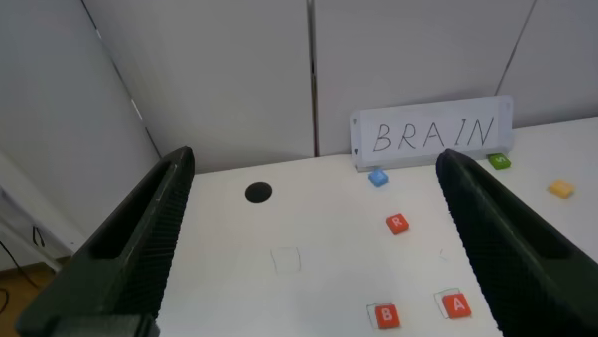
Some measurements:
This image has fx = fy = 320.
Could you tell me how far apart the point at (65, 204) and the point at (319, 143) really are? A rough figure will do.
49 cm
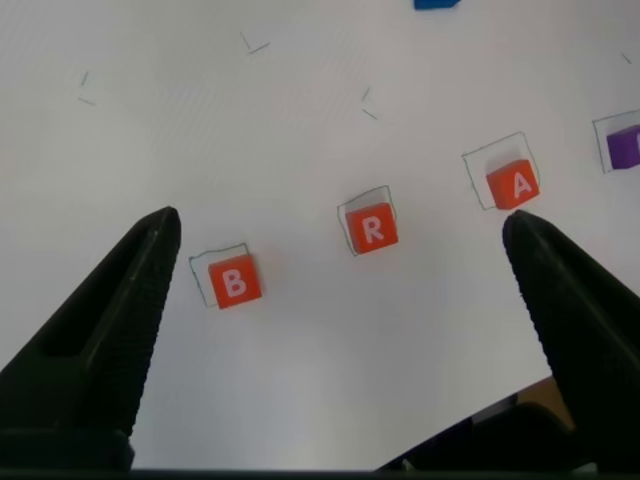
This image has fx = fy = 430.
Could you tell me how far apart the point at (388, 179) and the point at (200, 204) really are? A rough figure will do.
14 cm
